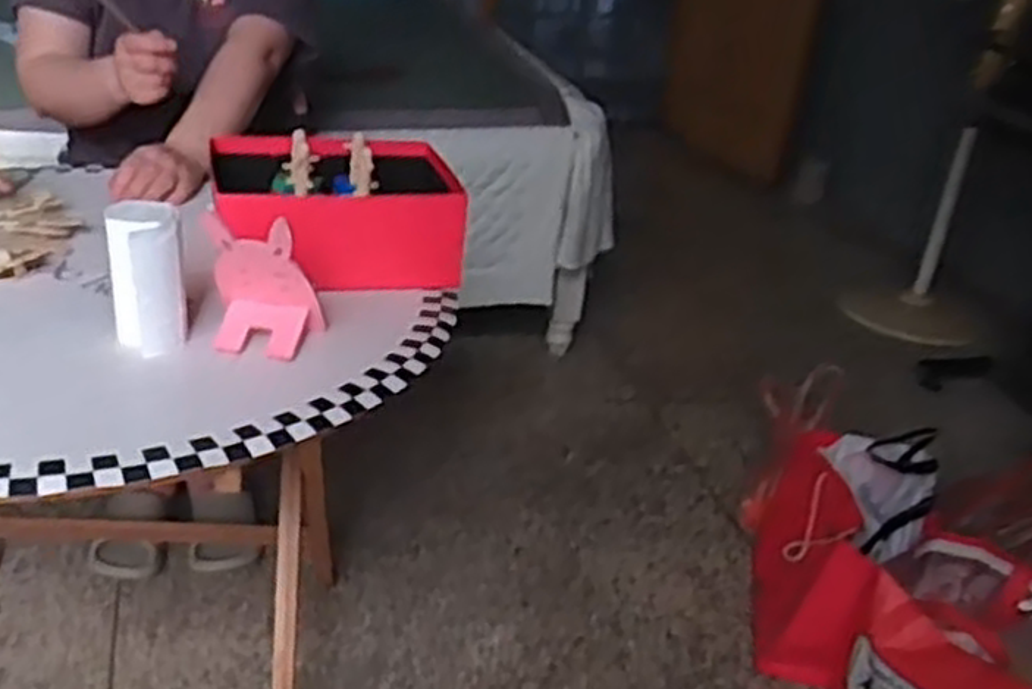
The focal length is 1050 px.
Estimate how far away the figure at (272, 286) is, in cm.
92.8
